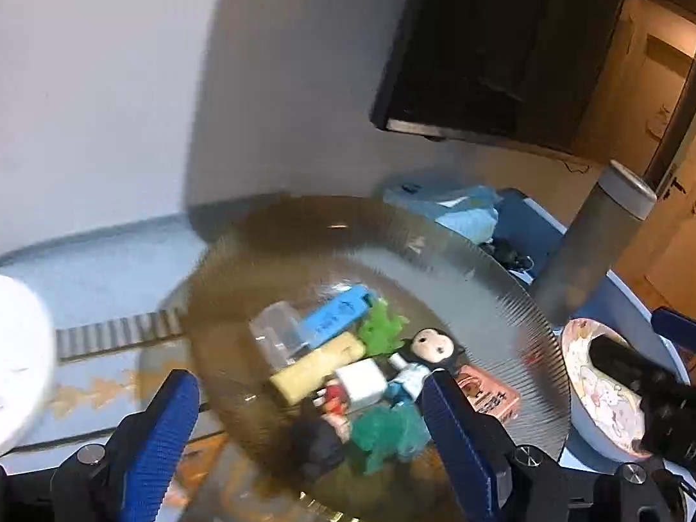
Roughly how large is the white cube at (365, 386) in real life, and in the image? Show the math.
Physical size ≈ 3.0 cm
Opposite edges: (354, 363), (373, 403)
Apparent size = √((373 − 354)² + (403 − 363)²) = 44 px
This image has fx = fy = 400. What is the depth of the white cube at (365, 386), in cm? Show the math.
Depth = focal length × physical size / apparent size = 400 × 3.0 / 44 = 27.3 cm
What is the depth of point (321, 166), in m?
0.380
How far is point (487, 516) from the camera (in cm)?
6.2
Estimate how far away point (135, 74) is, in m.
0.233
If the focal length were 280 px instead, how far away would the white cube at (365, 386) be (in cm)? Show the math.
Depth = focal length × physical size / apparent size = 280 × 3.0 / 44 = 19.1 cm
